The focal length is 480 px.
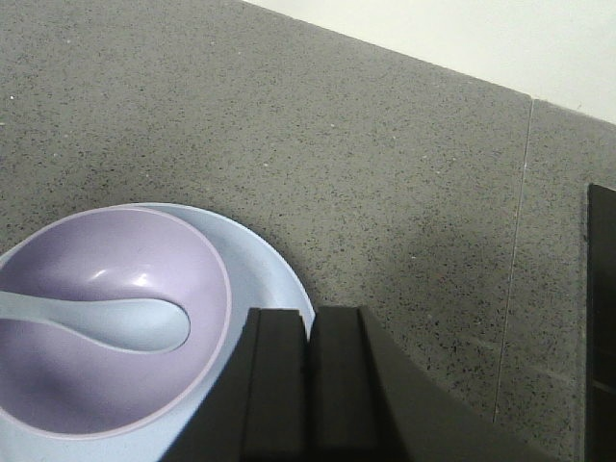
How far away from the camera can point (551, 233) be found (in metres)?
0.412

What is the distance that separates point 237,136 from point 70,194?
5.68 inches

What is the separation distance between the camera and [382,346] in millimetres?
89

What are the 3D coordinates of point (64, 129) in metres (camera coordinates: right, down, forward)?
(-0.209, -0.073, 0.409)

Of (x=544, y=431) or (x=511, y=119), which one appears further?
(x=511, y=119)

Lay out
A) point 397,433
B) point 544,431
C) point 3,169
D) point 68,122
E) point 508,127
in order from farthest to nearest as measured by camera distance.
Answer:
point 508,127 > point 68,122 > point 3,169 > point 544,431 > point 397,433

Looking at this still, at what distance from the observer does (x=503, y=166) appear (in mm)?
450

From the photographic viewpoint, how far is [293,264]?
0.360 meters

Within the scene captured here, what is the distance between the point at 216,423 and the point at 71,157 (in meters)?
0.379

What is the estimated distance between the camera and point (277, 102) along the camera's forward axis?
1.514 feet

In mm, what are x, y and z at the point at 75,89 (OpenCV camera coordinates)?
(-213, -115, 438)

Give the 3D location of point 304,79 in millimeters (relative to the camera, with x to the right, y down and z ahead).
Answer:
(-5, -139, 486)

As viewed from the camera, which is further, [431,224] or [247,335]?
[431,224]

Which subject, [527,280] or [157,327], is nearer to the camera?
[157,327]

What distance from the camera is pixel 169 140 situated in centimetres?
41.6

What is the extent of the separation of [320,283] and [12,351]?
196 millimetres

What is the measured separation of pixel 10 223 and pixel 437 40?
43.1 centimetres

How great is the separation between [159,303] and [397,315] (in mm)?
166

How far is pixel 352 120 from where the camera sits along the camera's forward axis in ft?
1.507

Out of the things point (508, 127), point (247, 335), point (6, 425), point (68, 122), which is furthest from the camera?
point (508, 127)

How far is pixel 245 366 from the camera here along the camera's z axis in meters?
0.084

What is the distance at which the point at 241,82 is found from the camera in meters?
0.471

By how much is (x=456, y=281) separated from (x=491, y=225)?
69mm
